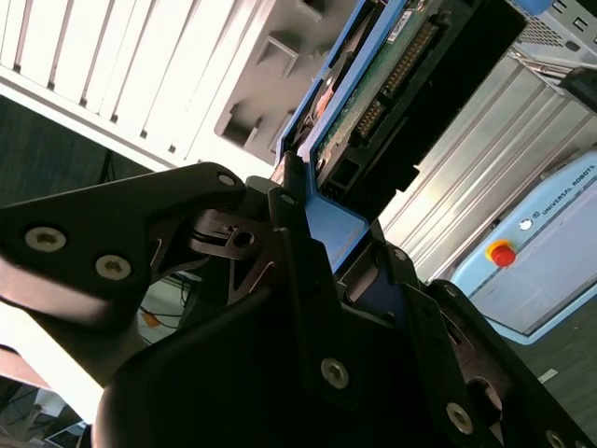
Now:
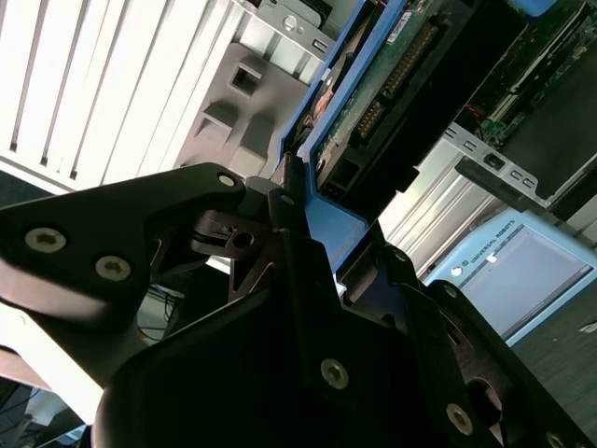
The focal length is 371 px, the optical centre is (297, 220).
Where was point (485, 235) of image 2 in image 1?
[559, 183]
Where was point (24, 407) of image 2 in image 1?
[34, 396]
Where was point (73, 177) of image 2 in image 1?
[114, 121]
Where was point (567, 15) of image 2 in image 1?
out of view
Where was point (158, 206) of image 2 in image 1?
on the gripper
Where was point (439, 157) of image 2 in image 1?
[514, 95]
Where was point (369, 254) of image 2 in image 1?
on the gripper
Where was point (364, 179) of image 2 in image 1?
moved
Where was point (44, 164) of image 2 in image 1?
[83, 105]
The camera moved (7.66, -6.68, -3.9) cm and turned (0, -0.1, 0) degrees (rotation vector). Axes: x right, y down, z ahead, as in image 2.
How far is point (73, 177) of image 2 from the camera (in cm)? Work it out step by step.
In image 1: (114, 121)
Lens distortion: small
Without the rotation = (114, 121) rotated by (0, 0.1, 0) degrees = (115, 121)
Shift in y = 121 − 177 = -56 px
Pixels from centre = 121 − 220 = -99 px
Depth = (focal length × move down − pixels from centre × move ahead) / shift = (371 × (-6.68) − (-99) × (-3.9)) / (-56) = (-2478.28 − 386.1) / (-56) = -2864.38 / (-56) = 51.1 cm
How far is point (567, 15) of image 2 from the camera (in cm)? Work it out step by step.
In image 1: out of view, so can't triangulate
Depth by eye ≈ 33.8 cm
